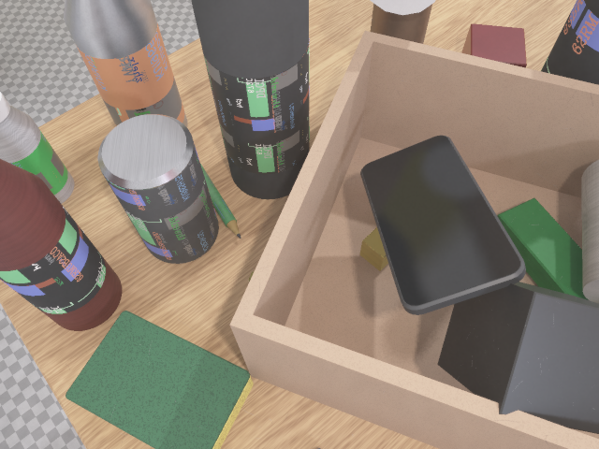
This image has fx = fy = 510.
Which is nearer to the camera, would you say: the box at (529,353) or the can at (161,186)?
The box
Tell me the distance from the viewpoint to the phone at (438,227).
Roughly 32.3 cm
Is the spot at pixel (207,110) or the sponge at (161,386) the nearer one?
The sponge at (161,386)
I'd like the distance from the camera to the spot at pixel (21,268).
Roughly 31.7 cm
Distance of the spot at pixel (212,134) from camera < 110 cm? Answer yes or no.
Yes
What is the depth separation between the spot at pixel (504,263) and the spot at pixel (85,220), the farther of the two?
Roughly 18.1 cm
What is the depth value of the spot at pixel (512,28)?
Roughly 50.8 cm
